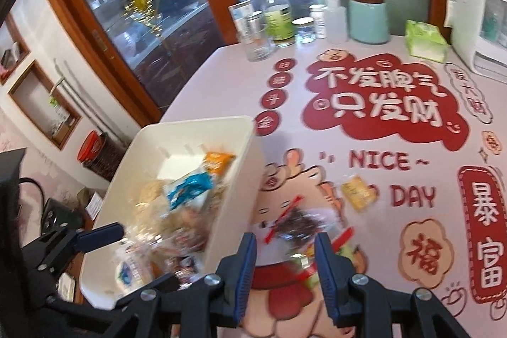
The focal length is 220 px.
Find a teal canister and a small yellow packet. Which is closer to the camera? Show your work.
Teal canister: at (368, 21), depth ≈ 39.9 cm
Small yellow packet: at (359, 193), depth ≈ 25.5 cm
Depths: 25.5 < 39.9
Closer to the camera: small yellow packet
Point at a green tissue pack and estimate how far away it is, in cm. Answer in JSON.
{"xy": [424, 39], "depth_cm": 35.0}
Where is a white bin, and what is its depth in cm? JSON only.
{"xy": [245, 165], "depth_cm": 24.3}
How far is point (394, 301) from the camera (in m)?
0.067
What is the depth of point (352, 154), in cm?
30.4
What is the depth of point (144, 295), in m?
0.062
